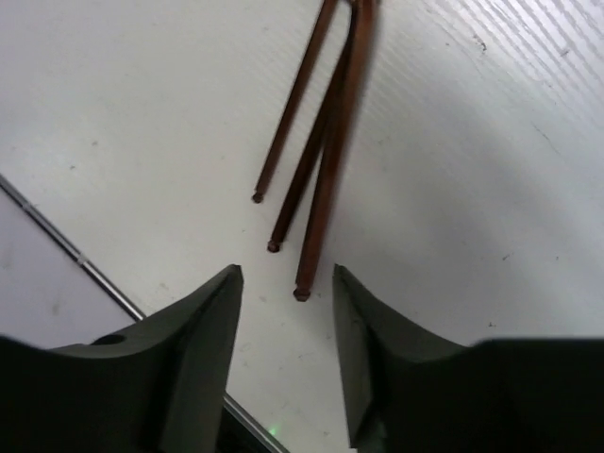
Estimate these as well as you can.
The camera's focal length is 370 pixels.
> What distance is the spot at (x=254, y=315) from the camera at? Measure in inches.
Approx. 10.3 inches.
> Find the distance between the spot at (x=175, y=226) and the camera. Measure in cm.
Approx. 25.4 centimetres.
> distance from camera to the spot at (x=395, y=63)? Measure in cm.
Approx. 16.6 centimetres.
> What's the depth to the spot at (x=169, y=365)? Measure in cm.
Approx. 6.7 centimetres.
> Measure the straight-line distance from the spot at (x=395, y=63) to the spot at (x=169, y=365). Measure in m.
Approx. 0.156 metres.
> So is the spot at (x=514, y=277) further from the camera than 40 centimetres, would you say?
No.
